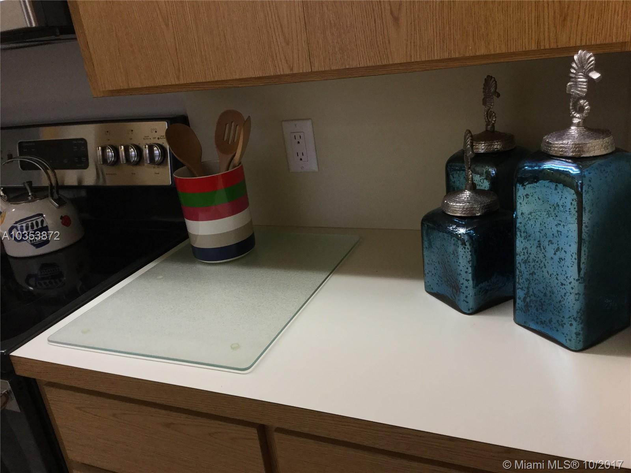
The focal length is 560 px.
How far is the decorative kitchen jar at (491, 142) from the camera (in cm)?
101.6
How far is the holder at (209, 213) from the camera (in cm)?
120.0
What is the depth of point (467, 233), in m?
0.826
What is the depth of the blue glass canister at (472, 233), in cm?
88.4
